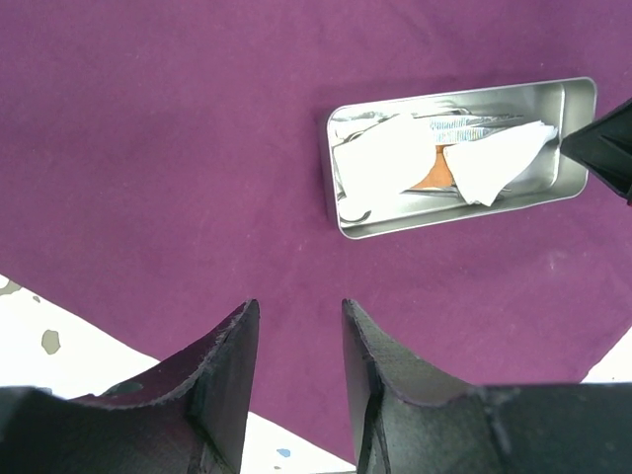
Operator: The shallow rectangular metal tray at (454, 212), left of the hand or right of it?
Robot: right
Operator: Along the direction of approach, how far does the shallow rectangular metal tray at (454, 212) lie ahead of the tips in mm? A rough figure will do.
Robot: 133 millimetres
